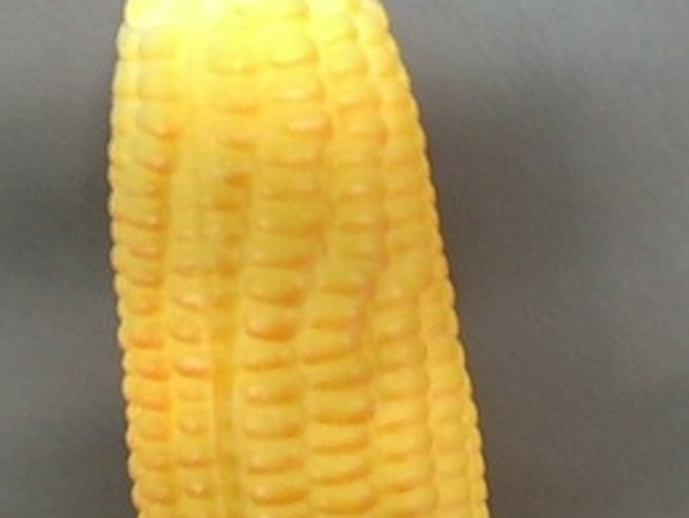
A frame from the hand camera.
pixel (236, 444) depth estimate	13.0 centimeters
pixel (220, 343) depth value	13.0 centimeters
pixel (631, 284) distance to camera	15.9 centimeters
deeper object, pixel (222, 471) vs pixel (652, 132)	pixel (652, 132)
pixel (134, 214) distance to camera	13.4 centimeters
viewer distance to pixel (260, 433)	13.0 centimeters
